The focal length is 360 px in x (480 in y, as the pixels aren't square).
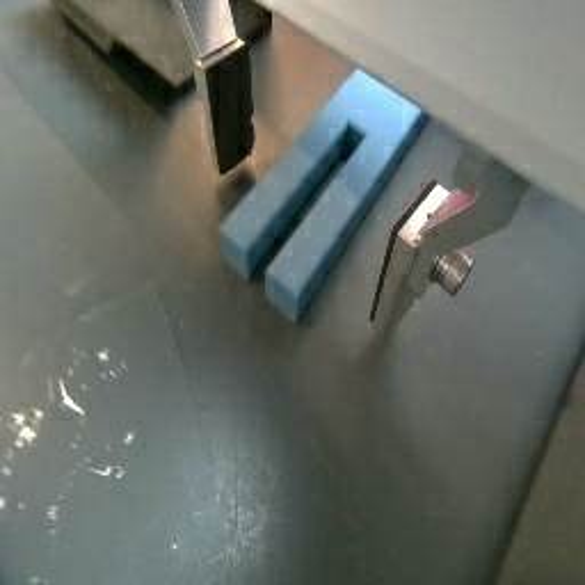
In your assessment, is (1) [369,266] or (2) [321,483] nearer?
(2) [321,483]

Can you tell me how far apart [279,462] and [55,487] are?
7.3 cm

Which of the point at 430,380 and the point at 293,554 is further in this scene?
the point at 430,380

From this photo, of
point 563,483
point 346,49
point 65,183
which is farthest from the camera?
point 65,183

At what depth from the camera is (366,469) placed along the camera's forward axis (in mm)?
121

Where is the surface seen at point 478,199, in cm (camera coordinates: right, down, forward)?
(4.8, -1.7, 8.8)

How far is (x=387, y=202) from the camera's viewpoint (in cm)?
17.1

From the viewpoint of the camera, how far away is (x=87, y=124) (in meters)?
0.186

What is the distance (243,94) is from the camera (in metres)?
0.163

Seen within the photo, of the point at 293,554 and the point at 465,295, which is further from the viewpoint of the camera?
the point at 465,295

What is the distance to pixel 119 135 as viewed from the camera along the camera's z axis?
0.184m

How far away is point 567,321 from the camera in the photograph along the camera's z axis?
0.483 feet

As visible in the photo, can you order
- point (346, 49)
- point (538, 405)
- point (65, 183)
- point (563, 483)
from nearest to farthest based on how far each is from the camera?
point (346, 49) < point (563, 483) < point (538, 405) < point (65, 183)

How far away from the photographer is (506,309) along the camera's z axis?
14.9cm

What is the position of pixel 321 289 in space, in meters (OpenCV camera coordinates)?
(0.015, -0.001, 0.150)

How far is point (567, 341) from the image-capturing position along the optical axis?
0.144 m

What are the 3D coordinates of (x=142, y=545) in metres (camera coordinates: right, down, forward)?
(-0.044, 0.059, 0.110)

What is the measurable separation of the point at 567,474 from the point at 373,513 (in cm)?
6.0

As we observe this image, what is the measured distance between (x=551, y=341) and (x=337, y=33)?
0.426 ft

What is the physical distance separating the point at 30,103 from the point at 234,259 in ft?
0.467

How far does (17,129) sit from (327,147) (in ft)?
0.527

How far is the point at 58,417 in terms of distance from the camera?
12.5 cm
